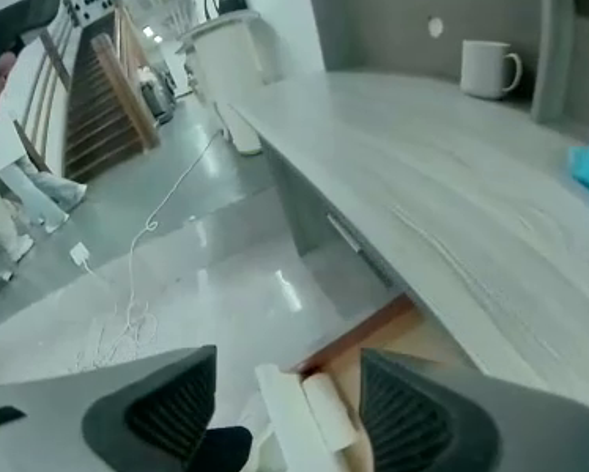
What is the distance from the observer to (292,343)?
2.802 feet

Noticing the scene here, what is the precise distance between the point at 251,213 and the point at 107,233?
89.2cm

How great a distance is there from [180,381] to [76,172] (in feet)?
11.619

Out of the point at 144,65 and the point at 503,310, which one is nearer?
the point at 503,310

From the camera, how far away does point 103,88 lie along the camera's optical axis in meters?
2.456

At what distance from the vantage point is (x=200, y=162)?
60.71 inches

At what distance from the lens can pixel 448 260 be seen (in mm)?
134

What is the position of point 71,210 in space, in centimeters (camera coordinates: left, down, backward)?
(205.7, -23.9, -169.9)

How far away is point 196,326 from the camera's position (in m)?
0.983

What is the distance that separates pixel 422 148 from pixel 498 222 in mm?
123

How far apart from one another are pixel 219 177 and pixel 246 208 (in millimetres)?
352

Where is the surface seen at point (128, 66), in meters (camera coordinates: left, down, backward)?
(2.109, -2.168, -2.262)

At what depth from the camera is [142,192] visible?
4.747 ft

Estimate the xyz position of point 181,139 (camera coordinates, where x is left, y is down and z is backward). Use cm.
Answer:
(114.0, -98.6, -217.3)

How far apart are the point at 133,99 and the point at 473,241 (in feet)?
9.423

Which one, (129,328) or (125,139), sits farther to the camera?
(125,139)

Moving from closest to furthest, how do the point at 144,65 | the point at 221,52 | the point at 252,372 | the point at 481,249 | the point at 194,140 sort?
the point at 481,249, the point at 252,372, the point at 221,52, the point at 194,140, the point at 144,65

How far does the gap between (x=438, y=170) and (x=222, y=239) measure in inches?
42.85

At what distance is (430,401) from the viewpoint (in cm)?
5.2

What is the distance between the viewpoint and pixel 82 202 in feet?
5.728

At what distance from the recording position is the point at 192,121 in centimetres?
267.4

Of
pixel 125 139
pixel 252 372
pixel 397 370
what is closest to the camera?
pixel 397 370

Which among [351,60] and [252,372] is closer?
[351,60]
